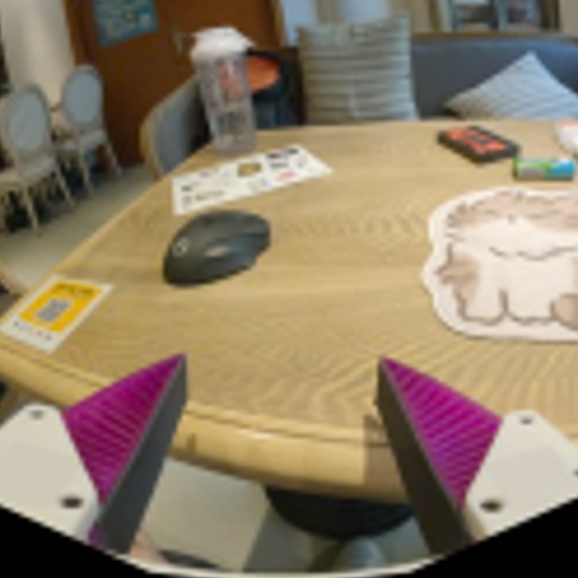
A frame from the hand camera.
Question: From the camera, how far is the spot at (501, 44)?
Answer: ~121.2 cm

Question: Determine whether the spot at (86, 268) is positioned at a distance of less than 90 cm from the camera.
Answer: yep

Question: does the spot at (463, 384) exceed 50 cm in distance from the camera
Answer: nope

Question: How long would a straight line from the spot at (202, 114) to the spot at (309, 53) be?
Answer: ~49.4 cm

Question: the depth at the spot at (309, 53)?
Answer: ~135.1 cm

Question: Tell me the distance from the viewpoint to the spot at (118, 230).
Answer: ~51.0 cm

